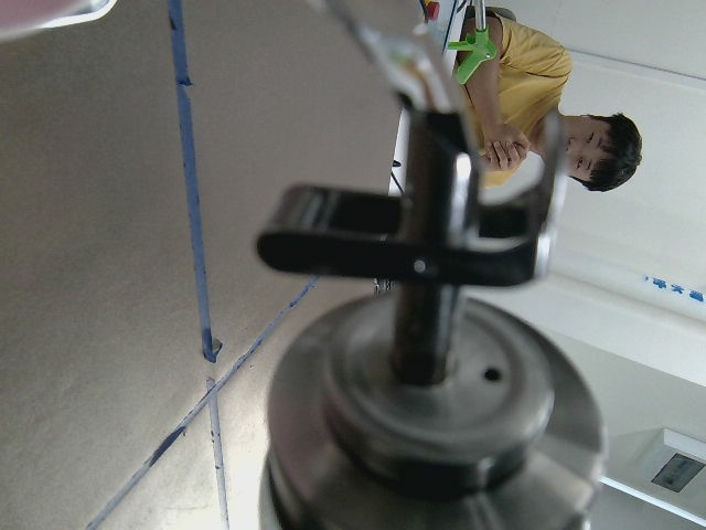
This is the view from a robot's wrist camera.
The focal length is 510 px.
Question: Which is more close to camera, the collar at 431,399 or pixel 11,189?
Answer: the collar at 431,399

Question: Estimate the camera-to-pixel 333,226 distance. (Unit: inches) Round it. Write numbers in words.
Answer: six inches

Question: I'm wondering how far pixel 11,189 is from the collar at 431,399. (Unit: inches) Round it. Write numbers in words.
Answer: eight inches

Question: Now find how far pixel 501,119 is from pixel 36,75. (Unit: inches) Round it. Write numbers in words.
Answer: fifty-one inches

